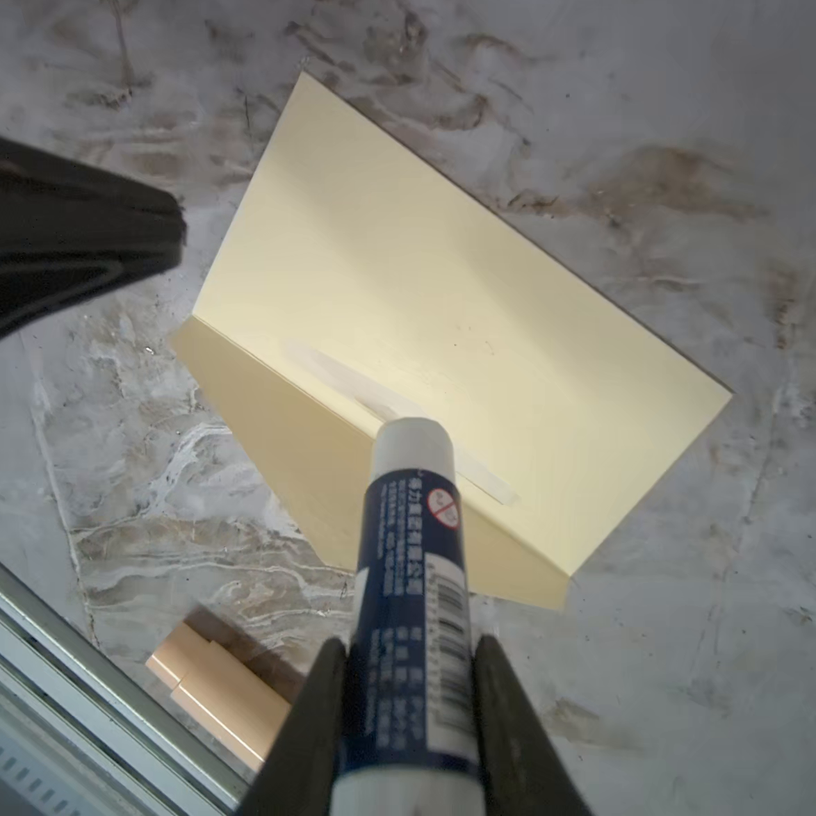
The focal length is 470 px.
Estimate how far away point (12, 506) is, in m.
0.263
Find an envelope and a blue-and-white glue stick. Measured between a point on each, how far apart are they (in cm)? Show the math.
Envelope: pixel (377, 307), depth ≈ 20.9 cm
Blue-and-white glue stick: pixel (409, 762), depth ≈ 6.4 cm
Difference in the image plane ≈ 8.5 cm
Depth difference = 20.9 - 6.4 = 14.5 cm
Distance = √(difference in the image plane² + depth difference²) = √(8.5² + 14.5²) = 16.8 cm
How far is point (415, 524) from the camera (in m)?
0.102
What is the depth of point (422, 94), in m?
0.185
